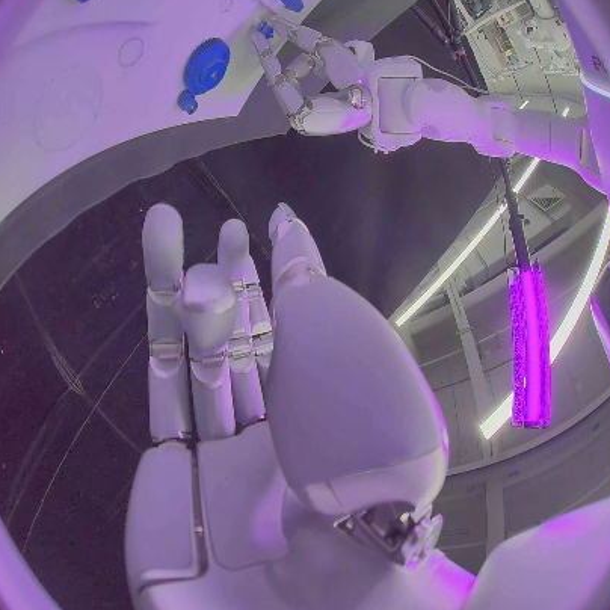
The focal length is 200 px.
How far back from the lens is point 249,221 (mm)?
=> approximately 864 mm
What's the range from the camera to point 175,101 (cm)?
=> approximately 16.9 cm
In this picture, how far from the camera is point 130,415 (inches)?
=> approximately 19.6 in
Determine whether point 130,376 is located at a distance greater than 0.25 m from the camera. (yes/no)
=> yes
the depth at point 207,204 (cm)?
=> approximately 76.9 cm
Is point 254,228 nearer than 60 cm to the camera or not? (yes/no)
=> no
